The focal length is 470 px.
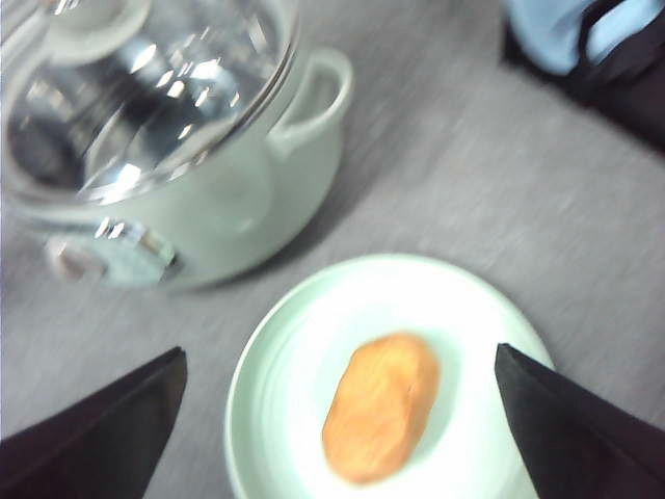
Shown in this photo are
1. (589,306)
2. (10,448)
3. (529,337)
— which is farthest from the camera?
(589,306)

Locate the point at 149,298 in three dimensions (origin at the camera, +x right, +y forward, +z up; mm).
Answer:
(-158, 386, -41)

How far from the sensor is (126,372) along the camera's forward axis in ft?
1.177

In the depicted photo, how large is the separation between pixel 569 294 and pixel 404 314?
0.366ft

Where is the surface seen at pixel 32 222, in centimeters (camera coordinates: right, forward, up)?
(-19.2, 29.3, 1.6)

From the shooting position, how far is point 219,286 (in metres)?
0.378

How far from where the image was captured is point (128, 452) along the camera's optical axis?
9.5 centimetres

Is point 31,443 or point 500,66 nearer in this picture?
point 31,443

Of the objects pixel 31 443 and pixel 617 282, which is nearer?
pixel 31 443

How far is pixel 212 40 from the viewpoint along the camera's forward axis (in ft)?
1.312

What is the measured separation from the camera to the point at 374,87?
0.450 m

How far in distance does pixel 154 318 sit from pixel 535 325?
0.936 feet

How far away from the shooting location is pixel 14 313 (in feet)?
1.338

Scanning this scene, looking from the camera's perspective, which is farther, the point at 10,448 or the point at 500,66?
the point at 500,66

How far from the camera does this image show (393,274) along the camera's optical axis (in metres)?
0.332

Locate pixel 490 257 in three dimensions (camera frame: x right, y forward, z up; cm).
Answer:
(10.9, 34.4, -0.7)

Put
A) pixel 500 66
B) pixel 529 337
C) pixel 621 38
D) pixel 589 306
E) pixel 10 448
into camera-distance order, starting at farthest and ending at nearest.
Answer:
pixel 500 66 → pixel 621 38 → pixel 589 306 → pixel 529 337 → pixel 10 448

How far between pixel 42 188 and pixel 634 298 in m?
0.384

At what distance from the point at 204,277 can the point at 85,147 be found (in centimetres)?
17.2

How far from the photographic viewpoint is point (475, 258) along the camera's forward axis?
346mm

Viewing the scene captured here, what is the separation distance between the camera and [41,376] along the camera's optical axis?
37.2cm

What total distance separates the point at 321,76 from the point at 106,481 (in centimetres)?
27.2

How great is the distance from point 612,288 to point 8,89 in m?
0.449
